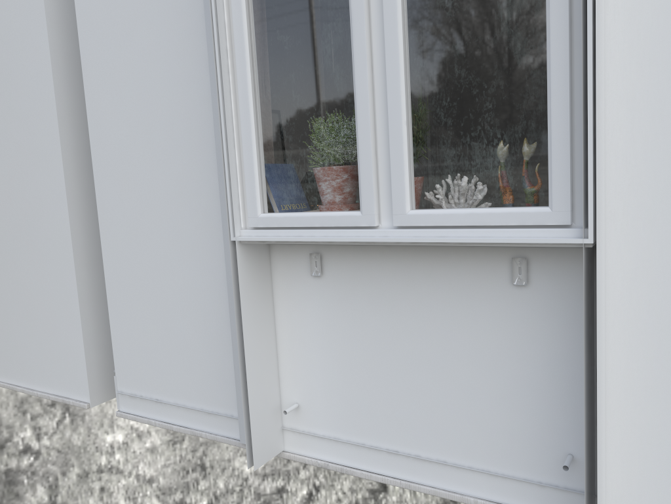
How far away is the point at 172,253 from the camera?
229cm

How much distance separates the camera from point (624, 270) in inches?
56.3

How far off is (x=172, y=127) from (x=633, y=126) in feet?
5.14

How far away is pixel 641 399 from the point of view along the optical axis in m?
1.45

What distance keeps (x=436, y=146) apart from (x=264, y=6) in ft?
2.32

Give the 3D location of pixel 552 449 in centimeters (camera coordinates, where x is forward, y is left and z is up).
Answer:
(161, -60, -55)

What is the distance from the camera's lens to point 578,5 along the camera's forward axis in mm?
1324

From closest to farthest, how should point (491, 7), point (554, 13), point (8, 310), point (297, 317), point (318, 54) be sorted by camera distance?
point (554, 13), point (491, 7), point (318, 54), point (297, 317), point (8, 310)

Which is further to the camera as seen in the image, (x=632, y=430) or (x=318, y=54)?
(x=318, y=54)

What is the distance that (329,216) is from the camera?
1723 mm

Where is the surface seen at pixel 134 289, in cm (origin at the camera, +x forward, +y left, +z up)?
(244, 84, -17)

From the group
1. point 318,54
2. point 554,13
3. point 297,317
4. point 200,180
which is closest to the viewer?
point 554,13

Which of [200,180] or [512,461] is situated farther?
[200,180]

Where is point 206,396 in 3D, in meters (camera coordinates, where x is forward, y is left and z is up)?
(2.30, 0.51, -0.58)

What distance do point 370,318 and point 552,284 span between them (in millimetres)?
574

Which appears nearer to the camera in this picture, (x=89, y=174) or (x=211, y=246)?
(x=211, y=246)

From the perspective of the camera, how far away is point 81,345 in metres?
2.68

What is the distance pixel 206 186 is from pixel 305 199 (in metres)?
0.53

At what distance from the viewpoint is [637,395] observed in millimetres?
1452

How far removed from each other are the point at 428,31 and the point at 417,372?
987 millimetres

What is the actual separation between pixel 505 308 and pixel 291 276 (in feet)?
2.41

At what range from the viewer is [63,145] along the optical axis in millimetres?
2578

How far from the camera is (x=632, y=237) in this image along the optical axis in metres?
1.41
